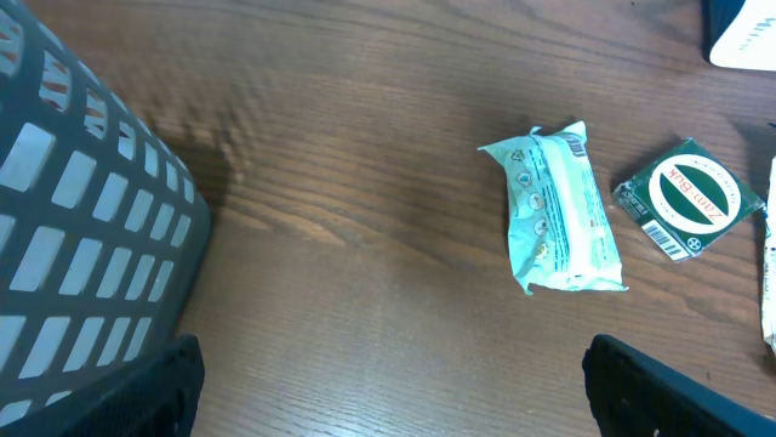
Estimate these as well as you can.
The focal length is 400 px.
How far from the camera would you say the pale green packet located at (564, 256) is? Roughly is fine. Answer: About 25cm
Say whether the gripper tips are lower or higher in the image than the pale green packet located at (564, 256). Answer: Lower
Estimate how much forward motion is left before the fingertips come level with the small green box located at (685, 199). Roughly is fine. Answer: About 17cm
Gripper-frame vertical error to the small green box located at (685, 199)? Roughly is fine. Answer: 3cm down
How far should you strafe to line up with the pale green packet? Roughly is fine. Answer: 11cm to the right
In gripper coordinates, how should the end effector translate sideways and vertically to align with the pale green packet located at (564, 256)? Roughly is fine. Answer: 11cm to the right; 6cm down
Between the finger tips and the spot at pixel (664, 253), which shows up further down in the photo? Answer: The finger tips
